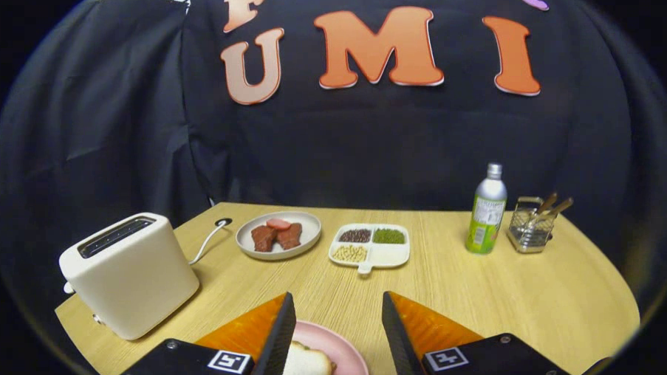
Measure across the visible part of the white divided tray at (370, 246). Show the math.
Actual size ≈ 16.8 cm
Opposite edges: (329, 249), (410, 249)
Apparent size = 410 − 329 = 81 px
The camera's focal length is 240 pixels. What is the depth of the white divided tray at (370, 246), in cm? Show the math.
Depth = focal length × actual size / apparent size = 240 × 16.8 / 81 = 49.8 cm
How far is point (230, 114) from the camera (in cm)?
89.5
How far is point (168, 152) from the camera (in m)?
0.91
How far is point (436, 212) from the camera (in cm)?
62.8
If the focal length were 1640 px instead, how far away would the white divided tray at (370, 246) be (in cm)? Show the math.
Depth = focal length × actual size / apparent size = 1640 × 16.8 / 81 = 340.1 cm
